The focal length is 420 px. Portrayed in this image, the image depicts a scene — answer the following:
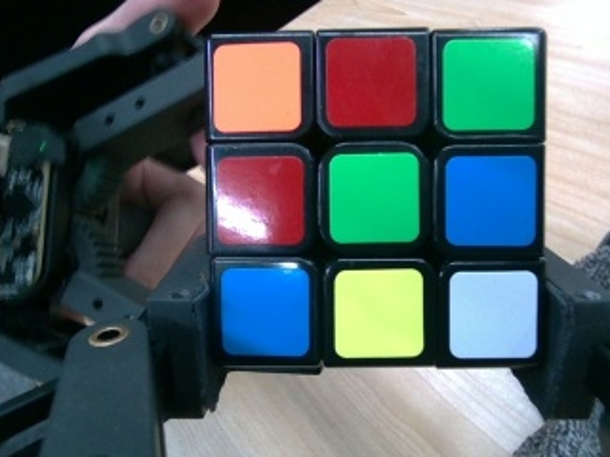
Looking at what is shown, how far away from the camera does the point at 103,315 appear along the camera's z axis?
0.361 feet

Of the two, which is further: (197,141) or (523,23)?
(523,23)

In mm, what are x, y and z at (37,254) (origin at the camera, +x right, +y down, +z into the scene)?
(-68, 7, 109)

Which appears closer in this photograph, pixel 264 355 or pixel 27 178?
pixel 264 355

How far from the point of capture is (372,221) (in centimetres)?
7.1

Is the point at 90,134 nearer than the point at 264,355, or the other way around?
the point at 264,355

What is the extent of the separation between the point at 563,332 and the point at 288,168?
53 millimetres

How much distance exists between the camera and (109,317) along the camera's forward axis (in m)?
0.11

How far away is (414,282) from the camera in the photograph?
0.230 ft

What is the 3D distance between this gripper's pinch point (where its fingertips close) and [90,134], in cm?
8.2

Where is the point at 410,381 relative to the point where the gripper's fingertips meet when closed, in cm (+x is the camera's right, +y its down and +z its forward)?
(3.7, 6.9, 8.9)

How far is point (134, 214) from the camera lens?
0.16 meters

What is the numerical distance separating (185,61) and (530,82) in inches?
3.57

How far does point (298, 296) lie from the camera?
0.237 feet

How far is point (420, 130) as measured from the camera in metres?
0.07

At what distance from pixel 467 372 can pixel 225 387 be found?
0.421ft

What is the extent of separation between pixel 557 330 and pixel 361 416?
0.15m

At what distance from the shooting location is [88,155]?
0.396ft

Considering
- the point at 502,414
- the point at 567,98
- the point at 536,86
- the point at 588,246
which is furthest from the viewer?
the point at 567,98

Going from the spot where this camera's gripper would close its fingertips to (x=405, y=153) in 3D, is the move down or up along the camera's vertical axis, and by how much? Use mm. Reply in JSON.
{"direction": "up", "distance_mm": 19}

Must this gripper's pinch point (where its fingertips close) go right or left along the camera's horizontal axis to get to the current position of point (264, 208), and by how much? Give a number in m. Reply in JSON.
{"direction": "left", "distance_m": 0.022}

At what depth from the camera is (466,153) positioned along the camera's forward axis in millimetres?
68

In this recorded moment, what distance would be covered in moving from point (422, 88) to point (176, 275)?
54 millimetres

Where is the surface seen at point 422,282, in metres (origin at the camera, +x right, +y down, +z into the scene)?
(0.020, 0.009, 0.070)

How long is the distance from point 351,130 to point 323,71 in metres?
0.01

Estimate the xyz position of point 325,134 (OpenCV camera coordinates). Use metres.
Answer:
(0.004, -0.016, 0.071)

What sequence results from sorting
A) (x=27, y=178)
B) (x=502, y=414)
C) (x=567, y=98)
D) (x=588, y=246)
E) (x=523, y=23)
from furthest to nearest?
(x=523, y=23) → (x=567, y=98) → (x=588, y=246) → (x=502, y=414) → (x=27, y=178)
